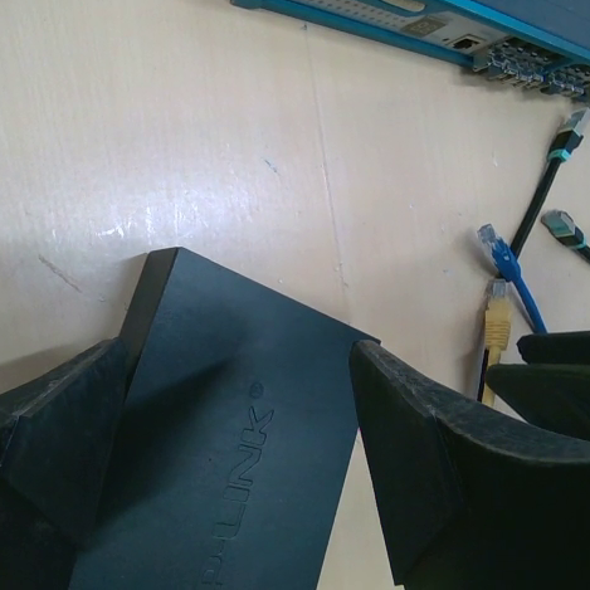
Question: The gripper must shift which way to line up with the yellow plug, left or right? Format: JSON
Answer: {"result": "right"}

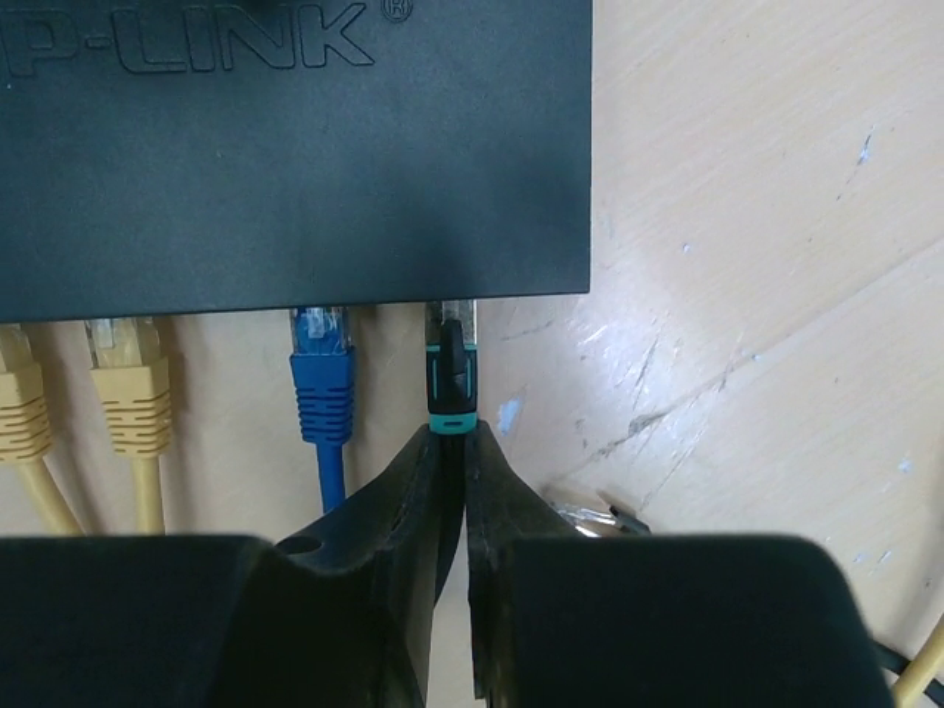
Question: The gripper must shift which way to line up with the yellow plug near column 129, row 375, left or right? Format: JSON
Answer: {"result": "left"}

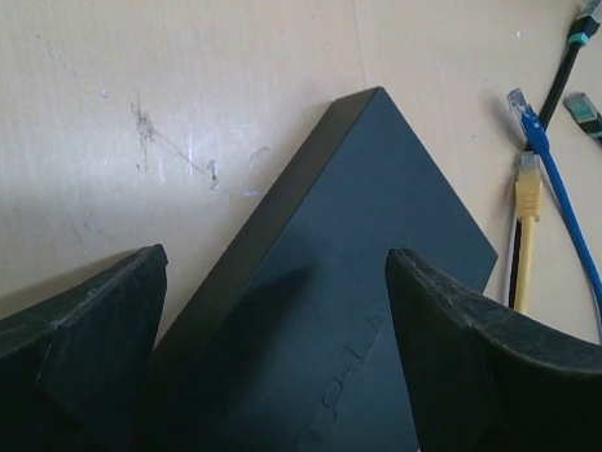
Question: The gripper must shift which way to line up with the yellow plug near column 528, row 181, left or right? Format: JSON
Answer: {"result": "right"}

